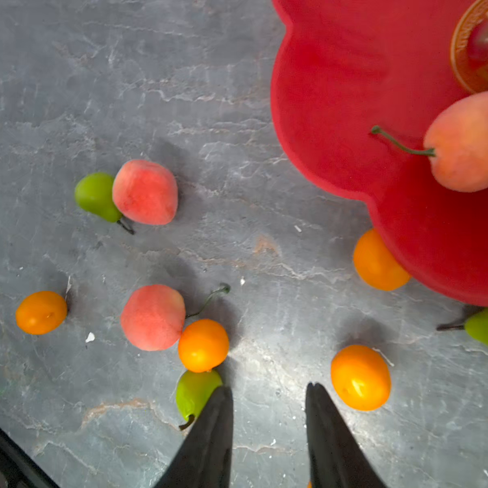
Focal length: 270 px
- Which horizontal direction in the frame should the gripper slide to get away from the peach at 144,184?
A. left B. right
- B.
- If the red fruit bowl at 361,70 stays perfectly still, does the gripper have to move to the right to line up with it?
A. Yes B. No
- A.
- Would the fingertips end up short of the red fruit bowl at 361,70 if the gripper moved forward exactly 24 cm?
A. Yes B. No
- B.
